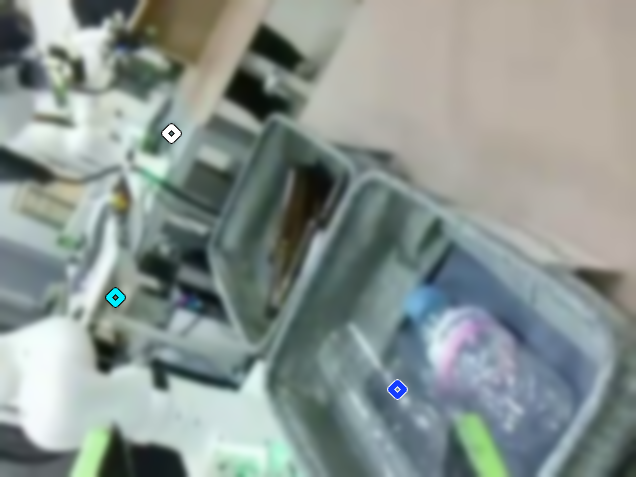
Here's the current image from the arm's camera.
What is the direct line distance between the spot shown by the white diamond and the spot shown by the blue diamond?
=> About 201 centimeters
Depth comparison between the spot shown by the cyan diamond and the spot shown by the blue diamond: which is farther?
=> The spot shown by the cyan diamond
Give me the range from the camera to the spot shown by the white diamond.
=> About 231 centimeters
